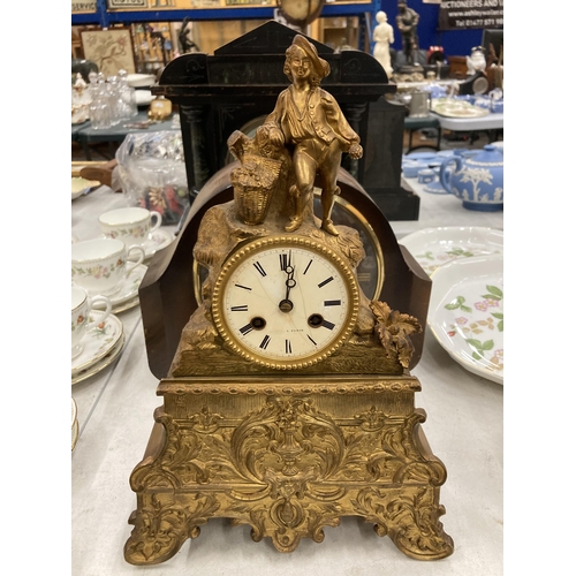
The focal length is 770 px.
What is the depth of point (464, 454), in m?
0.647
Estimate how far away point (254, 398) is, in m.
0.531
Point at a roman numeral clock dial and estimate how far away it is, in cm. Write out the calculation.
Location: (285, 302)
Opposite edges: (212, 303), (358, 300)
Size in the image = √((358 - 212)² + (303 - 300)²) = 146 px
True size ≈ 9.7 cm
Depth = focal length × true size / size in the image = 770 × 9.7 / 146 = 51.2 cm
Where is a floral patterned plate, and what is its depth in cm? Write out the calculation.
Location: (470, 313)
Opposite edges: (463, 259), (478, 374)
Size in the image = √((478 - 463)² + (374 - 259)²) = 116 px
True size ≈ 12.2 cm
Depth = focal length × true size / size in the image = 770 × 12.2 / 116 = 81.0 cm
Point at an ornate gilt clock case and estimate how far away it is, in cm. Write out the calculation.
Location: (283, 373)
Opposite edges: (266, 142), (294, 550)
Size in the image = √((294 - 266)² + (550 - 142)²) = 409 px
True size ≈ 28.3 cm
Depth = focal length × true size / size in the image = 770 × 28.3 / 409 = 53.3 cm
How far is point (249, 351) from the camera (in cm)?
52.3
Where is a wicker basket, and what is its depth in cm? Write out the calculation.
Location: (255, 187)
Opposite edges: (248, 224), (260, 157)
Size in the image = √((260 - 248)² + (224 - 157)²) = 68 px
True size ≈ 4.4 cm
Depth = focal length × true size / size in the image = 770 × 4.4 / 68 = 49.8 cm
